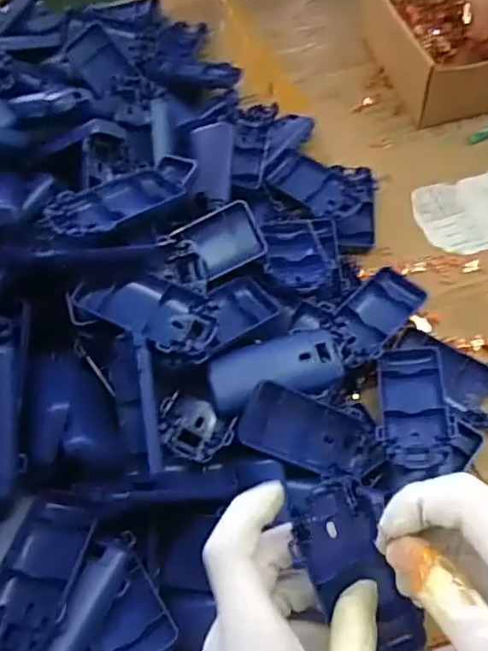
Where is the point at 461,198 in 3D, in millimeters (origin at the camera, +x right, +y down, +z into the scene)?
(201, -117, 543)

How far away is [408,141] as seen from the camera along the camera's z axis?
587 mm

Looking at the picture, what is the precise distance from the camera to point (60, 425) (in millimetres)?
354

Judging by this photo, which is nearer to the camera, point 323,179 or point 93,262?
point 93,262

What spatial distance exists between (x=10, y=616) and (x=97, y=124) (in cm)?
32.9

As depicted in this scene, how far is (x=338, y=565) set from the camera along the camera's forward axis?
0.299 metres

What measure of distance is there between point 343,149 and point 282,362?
0.895 ft

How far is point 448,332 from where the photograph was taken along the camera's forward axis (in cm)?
47.7

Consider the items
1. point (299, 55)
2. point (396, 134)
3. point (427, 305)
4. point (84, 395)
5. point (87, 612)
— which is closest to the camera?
point (87, 612)

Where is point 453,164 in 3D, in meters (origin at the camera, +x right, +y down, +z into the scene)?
(0.202, -0.155, 0.569)

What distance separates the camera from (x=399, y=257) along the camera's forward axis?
0.515 metres

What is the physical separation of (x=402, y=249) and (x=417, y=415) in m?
0.170

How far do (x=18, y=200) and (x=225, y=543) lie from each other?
282 mm

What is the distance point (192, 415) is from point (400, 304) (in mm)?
185

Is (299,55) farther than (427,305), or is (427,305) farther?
(299,55)

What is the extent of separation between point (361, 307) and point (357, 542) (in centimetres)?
20.0

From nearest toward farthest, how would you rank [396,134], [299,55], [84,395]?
[84,395], [396,134], [299,55]

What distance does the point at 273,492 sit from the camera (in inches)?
11.60

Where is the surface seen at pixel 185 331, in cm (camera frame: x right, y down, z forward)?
(-4.0, 0.4, 39.9)

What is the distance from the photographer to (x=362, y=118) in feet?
1.968

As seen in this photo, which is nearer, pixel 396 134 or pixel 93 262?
pixel 93 262

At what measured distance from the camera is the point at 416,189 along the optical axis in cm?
55.1

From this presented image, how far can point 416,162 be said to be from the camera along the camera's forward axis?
1.874ft
